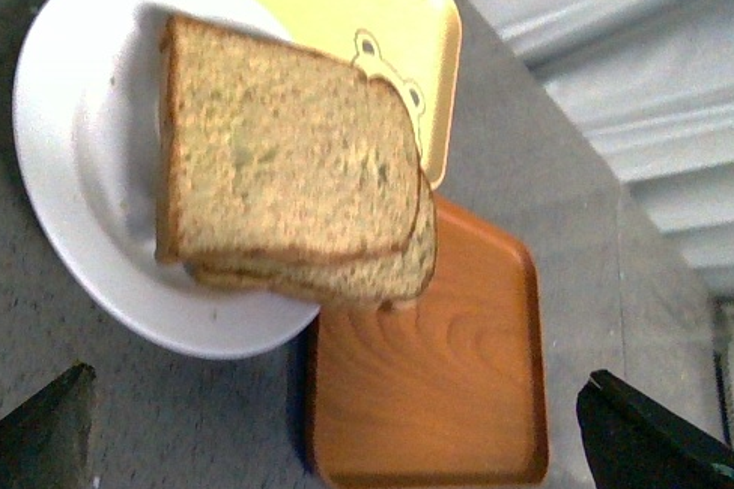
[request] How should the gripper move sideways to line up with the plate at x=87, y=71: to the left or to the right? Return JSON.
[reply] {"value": "left"}
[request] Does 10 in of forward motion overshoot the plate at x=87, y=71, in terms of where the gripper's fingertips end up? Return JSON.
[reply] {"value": true}
